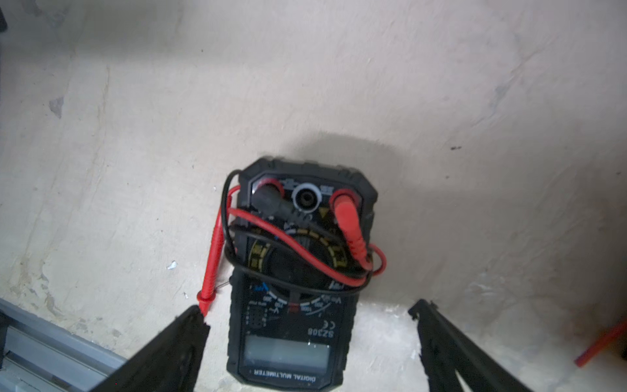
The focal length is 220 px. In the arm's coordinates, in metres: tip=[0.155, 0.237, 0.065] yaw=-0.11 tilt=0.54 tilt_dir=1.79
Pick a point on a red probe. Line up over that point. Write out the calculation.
Red probe: at (212, 263)
Going straight down, the gripper lands at: (317, 303)
Gap right in the image ≈ -0.076 m
Gap up in the image ≈ 0.009 m
Image right, in the arm's axes = (cos(yaw), sin(yaw)) = (cos(-0.11), sin(-0.11)) = (0.994, -0.110)
Image up, in the arm's axes = (-sin(yaw), cos(yaw)) = (0.110, 0.994)
Move = gap right × image right + gap up × image up = -0.076 × (0.994, -0.110) + 0.009 × (0.110, 0.994) = (-0.075, 0.017) m
Target = tip + move = (0.155, 0.237) + (-0.075, 0.017) = (0.080, 0.254) m
Distance to move = √((-0.075)² + 0.017²) = 0.077 m
Lined up to begin with (within 0.02 m)? 0.077 ≥ 0.02, so no
